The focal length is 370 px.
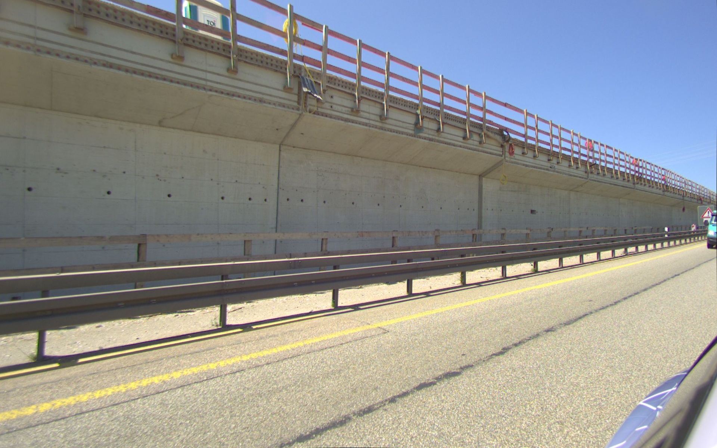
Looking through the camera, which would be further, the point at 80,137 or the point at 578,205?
the point at 578,205

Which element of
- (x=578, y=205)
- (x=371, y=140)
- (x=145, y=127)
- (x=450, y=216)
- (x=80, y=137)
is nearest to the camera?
(x=80, y=137)

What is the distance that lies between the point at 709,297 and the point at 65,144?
513 inches

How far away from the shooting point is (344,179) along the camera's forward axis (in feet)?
37.8

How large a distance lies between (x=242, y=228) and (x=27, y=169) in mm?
4242

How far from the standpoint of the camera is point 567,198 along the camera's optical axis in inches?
876

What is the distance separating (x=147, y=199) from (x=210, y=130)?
2088 millimetres

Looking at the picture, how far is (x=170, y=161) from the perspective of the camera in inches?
328

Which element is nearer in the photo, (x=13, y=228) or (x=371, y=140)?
(x=13, y=228)

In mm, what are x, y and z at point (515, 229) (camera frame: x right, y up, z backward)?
(6608, -388, -15149)

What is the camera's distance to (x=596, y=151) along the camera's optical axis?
22285 millimetres

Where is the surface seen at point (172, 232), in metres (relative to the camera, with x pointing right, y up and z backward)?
(-4.07, -0.26, -8.33)

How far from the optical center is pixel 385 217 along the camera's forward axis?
12.6m

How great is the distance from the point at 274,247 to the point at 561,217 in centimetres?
1858

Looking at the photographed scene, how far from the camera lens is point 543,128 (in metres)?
17.9

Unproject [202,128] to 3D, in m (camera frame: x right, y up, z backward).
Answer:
(-3.55, 2.05, -8.71)

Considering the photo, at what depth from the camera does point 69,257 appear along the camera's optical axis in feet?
23.5

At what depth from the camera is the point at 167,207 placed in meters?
8.29

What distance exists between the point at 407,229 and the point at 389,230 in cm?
96

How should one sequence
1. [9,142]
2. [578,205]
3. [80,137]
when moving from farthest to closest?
[578,205] > [80,137] > [9,142]

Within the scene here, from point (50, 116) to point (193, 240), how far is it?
137 inches

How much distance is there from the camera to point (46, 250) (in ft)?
22.8

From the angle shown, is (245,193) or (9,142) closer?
(9,142)
